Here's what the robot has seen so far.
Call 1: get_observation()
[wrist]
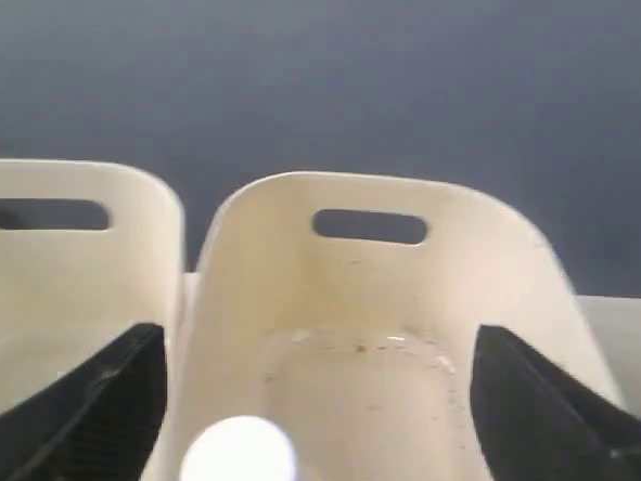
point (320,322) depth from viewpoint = 39.6 cm.
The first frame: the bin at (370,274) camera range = 36.5 cm.
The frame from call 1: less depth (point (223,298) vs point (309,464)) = Point (223,298).
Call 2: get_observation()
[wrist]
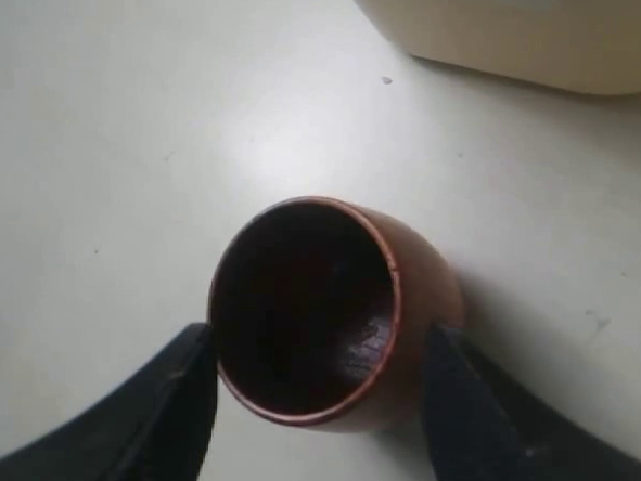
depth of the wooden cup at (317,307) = 21.5 cm.
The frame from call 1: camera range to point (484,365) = 11.3 cm.
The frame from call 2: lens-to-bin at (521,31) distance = 17.2 cm.
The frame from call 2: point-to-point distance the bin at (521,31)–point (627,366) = 11.7 cm.
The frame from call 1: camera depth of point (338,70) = 58.6 cm.
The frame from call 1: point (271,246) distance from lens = 33.5 cm.
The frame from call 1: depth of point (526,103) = 60.2 cm.
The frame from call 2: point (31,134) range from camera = 37.9 cm.
